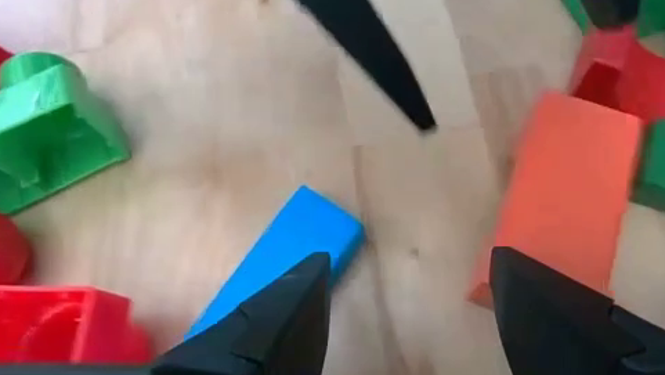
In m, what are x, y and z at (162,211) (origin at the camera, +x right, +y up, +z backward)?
(-0.058, -0.008, -0.158)

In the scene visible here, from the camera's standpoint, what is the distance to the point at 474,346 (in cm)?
12.7

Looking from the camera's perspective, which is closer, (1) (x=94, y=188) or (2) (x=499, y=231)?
(2) (x=499, y=231)

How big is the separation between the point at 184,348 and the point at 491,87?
137 mm

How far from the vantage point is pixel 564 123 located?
12.0cm

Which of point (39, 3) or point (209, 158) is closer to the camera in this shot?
point (209, 158)

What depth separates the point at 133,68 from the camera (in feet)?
0.603

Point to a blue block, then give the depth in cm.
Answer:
[281,255], 13.1 cm

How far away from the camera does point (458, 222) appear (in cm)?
14.2

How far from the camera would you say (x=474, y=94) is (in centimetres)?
15.9

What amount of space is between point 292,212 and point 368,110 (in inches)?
2.01

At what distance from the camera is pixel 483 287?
124 millimetres

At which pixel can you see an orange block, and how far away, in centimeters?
(568, 195), 11.4 centimeters

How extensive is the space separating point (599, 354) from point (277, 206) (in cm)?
11.0

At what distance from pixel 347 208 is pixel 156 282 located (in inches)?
2.61

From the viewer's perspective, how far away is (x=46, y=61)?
0.523 ft

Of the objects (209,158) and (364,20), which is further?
(209,158)

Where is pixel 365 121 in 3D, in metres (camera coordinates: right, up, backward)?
(0.012, 0.024, -0.161)

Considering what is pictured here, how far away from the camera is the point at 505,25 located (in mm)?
169
